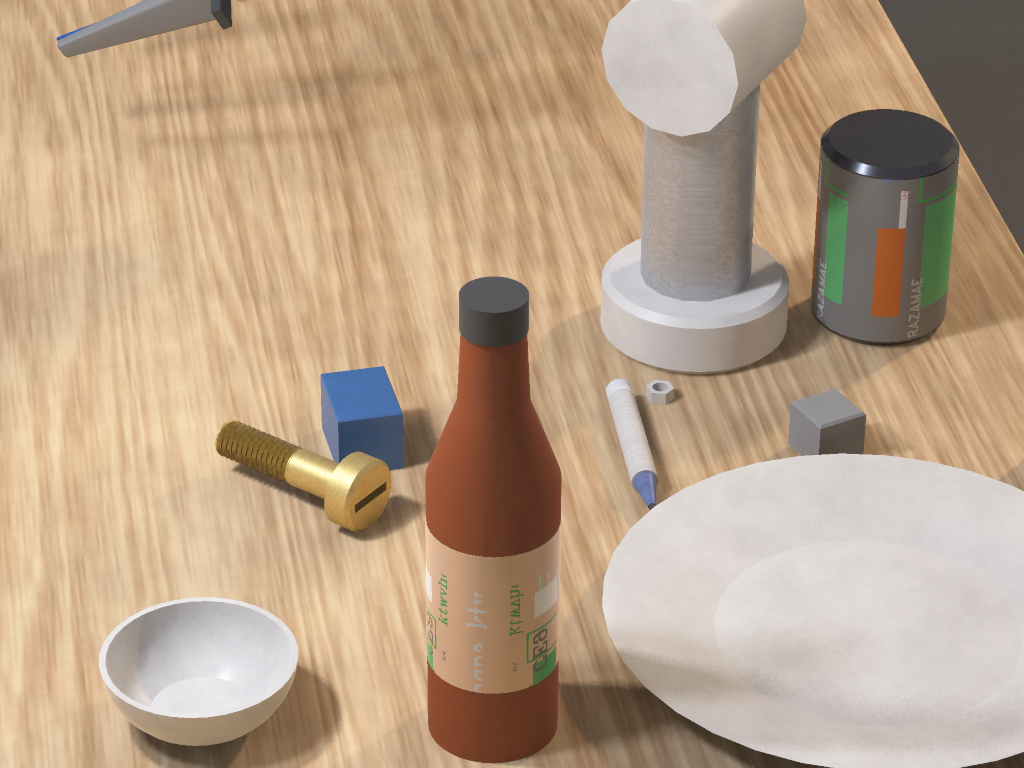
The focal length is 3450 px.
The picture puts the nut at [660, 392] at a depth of 1.82 m.
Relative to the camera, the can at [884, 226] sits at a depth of 1.83 m.
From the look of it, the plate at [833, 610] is 1.66 m from the camera.
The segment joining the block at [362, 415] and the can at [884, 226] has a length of 0.30 m.
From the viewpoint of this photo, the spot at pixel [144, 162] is 2.04 m away.
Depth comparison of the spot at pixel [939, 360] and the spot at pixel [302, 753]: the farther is the spot at pixel [939, 360].
